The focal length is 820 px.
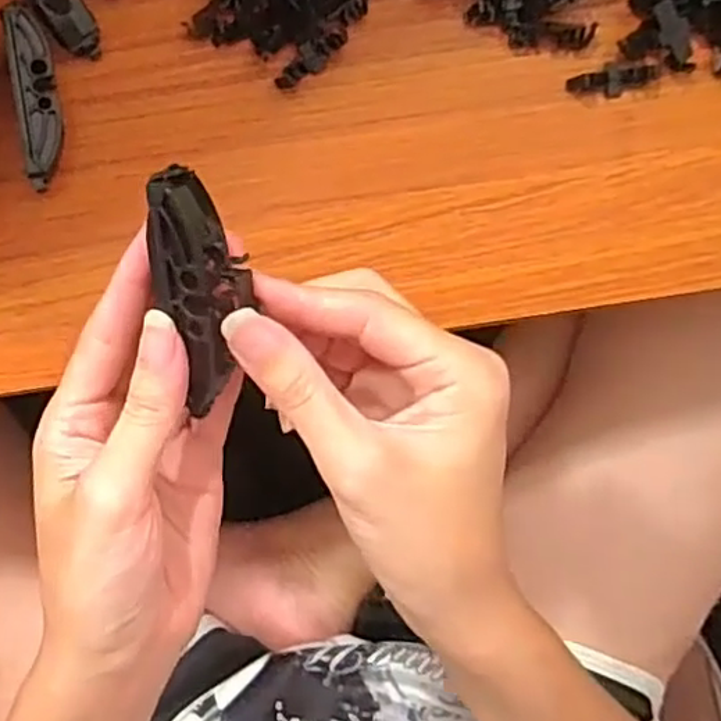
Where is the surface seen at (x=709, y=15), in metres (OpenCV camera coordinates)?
(0.140, -0.144, 0.361)

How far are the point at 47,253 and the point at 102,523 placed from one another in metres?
0.15

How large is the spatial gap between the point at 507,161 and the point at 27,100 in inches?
7.98

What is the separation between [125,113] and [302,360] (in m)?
0.17

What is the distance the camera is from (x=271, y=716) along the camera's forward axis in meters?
0.48

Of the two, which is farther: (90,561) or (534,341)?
(534,341)

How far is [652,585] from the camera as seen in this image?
0.50 meters

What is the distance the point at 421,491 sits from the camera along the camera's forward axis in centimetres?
24.0

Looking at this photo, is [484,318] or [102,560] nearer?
[102,560]

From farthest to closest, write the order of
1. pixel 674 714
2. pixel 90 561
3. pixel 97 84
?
1. pixel 674 714
2. pixel 97 84
3. pixel 90 561

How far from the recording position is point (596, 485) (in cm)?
49.4

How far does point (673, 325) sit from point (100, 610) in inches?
13.48

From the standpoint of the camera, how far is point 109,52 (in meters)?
0.33

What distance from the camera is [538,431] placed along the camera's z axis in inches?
20.43

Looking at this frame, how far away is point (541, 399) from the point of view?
0.52 metres

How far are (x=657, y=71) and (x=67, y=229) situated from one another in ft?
0.84

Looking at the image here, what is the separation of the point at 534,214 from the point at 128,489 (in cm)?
21.1

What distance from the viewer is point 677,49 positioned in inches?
13.95

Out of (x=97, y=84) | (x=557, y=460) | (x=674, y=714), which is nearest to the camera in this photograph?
(x=97, y=84)

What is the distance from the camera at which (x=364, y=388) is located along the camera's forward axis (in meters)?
0.28

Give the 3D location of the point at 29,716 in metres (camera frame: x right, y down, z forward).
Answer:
(-0.103, 0.110, 0.249)

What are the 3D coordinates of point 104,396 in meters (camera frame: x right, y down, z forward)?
(-0.079, 0.011, 0.245)

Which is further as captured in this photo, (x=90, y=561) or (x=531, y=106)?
(x=531, y=106)
